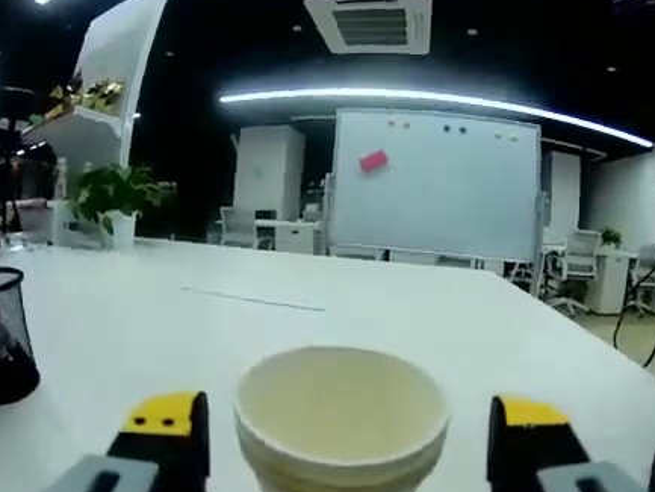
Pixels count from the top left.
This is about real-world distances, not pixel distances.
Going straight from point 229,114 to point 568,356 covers 20.3 ft.
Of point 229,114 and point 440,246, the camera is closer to point 440,246.
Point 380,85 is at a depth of 12.6 ft.
